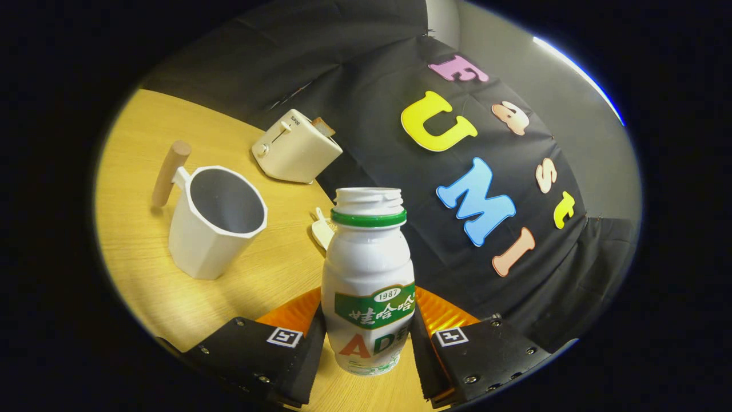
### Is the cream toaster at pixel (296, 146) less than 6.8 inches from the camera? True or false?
false

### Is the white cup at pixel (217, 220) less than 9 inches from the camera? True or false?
true

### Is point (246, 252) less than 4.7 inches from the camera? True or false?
false

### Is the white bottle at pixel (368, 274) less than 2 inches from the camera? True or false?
false

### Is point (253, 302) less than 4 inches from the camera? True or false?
false

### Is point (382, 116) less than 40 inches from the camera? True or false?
true

